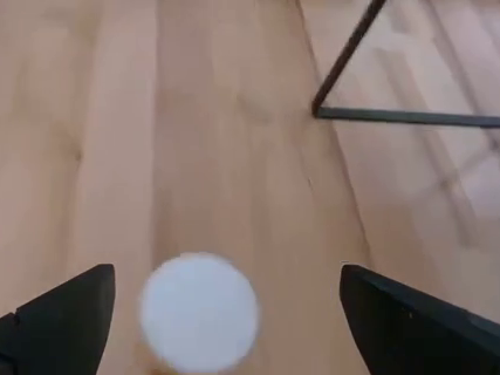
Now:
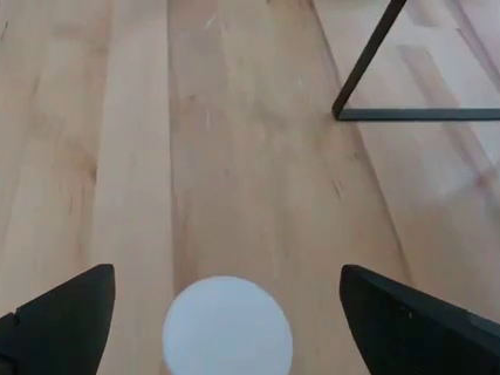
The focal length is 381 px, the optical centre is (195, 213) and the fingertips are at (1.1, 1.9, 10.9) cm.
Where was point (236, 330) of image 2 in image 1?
[209, 303]
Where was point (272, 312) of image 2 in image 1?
[242, 288]
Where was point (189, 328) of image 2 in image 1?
[166, 300]
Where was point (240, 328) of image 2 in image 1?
[213, 302]
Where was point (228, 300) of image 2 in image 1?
[204, 277]
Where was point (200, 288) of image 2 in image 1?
[178, 265]
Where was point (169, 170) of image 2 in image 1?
[151, 158]
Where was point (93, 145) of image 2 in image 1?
[79, 131]
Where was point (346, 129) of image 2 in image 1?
[323, 127]
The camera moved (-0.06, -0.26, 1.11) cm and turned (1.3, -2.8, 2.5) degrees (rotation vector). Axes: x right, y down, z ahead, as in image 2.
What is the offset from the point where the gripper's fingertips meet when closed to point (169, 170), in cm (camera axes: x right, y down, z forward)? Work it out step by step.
In image 1: (151, 158)
Lens distortion: small
With the camera's turn undone = (151, 158) rotated by (-1.3, 2.8, -2.5) degrees = (168, 169)
Disparity in x = 168 − 169 = -1 px, too small to triangulate
Estimated depth ≈ 24.0 cm
Right of the camera = (x − centre x) × depth / focal length = (169 − 195) × 24.0 / 381 = -1.6 cm
Down from the camera = (y − centre y) × depth / focal length = (170 − 213) × 24.0 / 381 = -2.7 cm
Offset = (right, down, depth) − fingertips = (-1.6, -2.7, 24.0) − (1.1, 1.9, 10.9) = (-2.7, -4.6, 13.1) cm
Would the fingertips close on that exact spot? no
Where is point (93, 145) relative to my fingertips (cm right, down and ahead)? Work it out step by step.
In image 1: (79, 131)
Lens distortion: small
With the camera's turn undone = (79, 131) rotated by (-1.3, 2.8, -2.5) degrees = (96, 146)
Disparity in x = 96 − 93 = 3 px, too small to triangulate
Estimated depth ≈ 24.5 cm
Right of the camera = (x − centre x) × depth / focal length = (93 − 195) × 24.5 / 381 = -6.6 cm
Down from the camera = (y − centre y) × depth / focal length = (145 − 213) × 24.5 / 381 = -4.4 cm
Offset = (right, down, depth) − fingertips = (-6.6, -4.4, 24.5) − (1.1, 1.9, 10.9) = (-7.7, -6.3, 13.6) cm
Would the fingertips close on that exact spot? no
